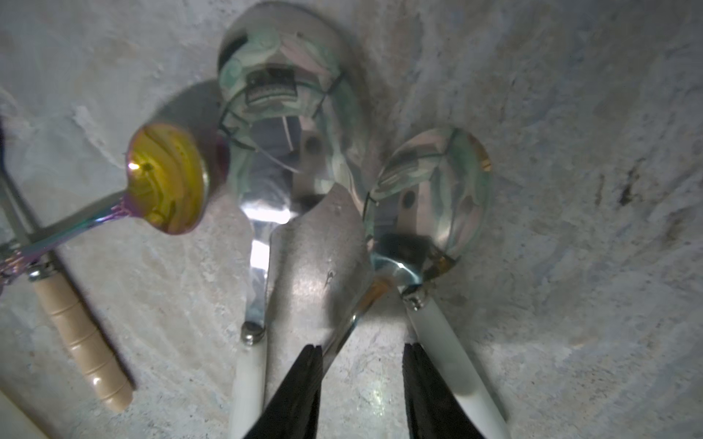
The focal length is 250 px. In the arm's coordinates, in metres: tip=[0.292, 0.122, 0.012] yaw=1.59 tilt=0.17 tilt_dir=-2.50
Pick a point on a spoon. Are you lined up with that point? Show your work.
Spoon: at (164, 195)
Spot straight below the gripper: (360, 337)
Error right in the image ≈ -0.065 m
Error up in the image ≈ 0.058 m
Image right, in the arm's axes = (cos(yaw), sin(yaw)) = (cos(1.59), sin(1.59)) = (-0.019, 1.000)
Image up, in the arm's axes = (-sin(yaw), cos(yaw)) = (-1.000, -0.019)
Move = error right · image right + error up · image up = -0.065 · (-0.019, 1.000) + 0.058 · (-1.000, -0.019) = (-0.057, -0.066) m
New position = tip + move = (0.292, 0.122) + (-0.057, -0.066) = (0.235, 0.056) m
Length of the move = √((-0.057)² + (-0.066)²) = 0.087 m
Lined up (within 0.02 m)? 0.087 ≥ 0.02, so no
